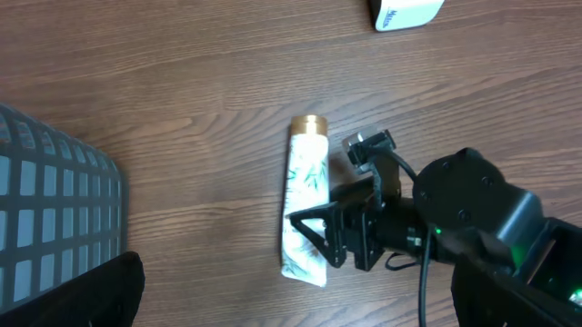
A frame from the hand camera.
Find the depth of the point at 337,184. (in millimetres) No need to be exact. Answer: The depth at the point at 337,184 is 402 millimetres.
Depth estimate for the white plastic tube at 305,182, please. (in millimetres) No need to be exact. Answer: The range from the camera to the white plastic tube at 305,182 is 362 millimetres.
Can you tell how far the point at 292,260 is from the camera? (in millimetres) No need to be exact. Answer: The camera sees the point at 292,260 at a depth of 357 millimetres.
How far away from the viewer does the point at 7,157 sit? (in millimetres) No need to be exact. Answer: The point at 7,157 appears at a camera distance of 191 millimetres.
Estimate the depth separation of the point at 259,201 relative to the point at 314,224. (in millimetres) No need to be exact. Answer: The depth of the point at 259,201 minus the depth of the point at 314,224 comes out to 71 millimetres.
